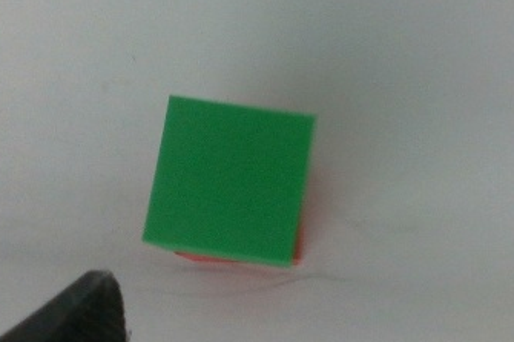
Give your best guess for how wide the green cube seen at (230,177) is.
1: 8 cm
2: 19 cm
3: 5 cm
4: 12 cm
3
